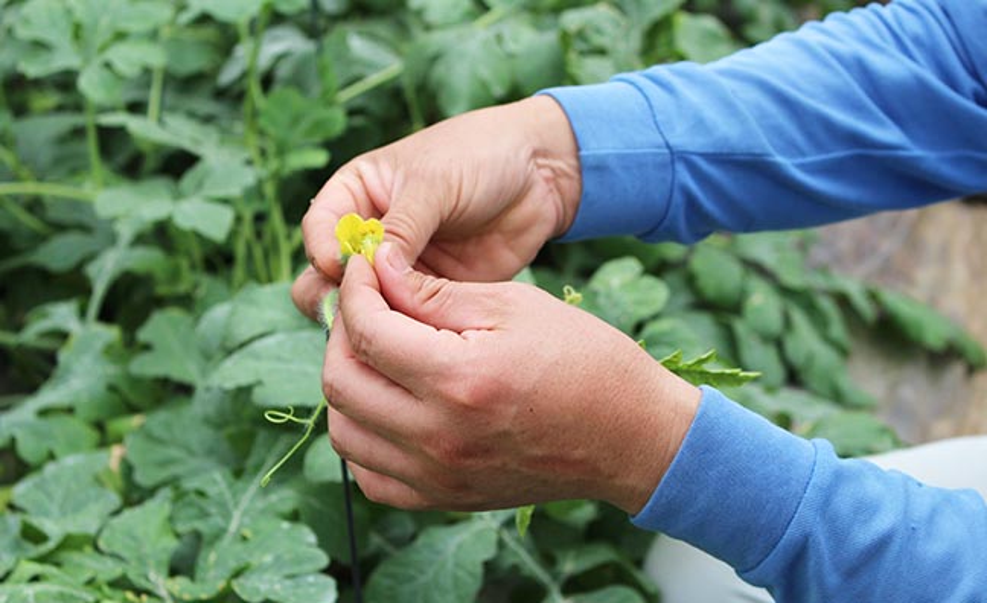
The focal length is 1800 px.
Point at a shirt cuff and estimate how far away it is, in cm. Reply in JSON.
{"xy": [731, 483], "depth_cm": 74.1}
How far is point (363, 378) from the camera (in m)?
0.706
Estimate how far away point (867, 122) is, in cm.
94.1
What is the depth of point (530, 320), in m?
0.706
